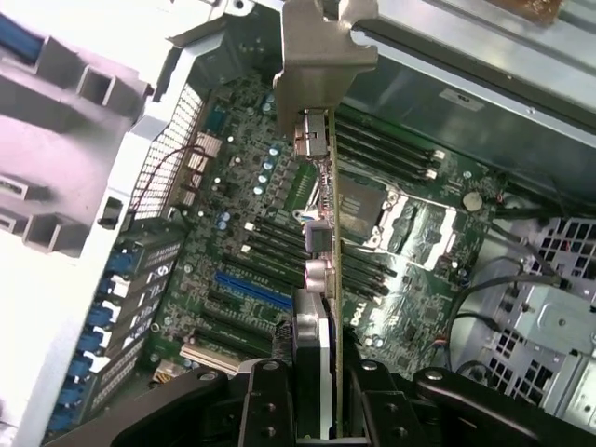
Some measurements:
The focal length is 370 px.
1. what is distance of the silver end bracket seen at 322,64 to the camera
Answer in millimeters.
The depth is 101 mm.
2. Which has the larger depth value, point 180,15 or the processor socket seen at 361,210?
It would be the processor socket seen at 361,210.
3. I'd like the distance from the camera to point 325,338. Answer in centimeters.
Point 325,338 sits about 11.8 cm away.
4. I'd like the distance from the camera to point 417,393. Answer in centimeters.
It's roughly 10.0 cm from the lens.
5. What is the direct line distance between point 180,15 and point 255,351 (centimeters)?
Straight line: 30.2 cm.
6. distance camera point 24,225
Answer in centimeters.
36.8 cm.
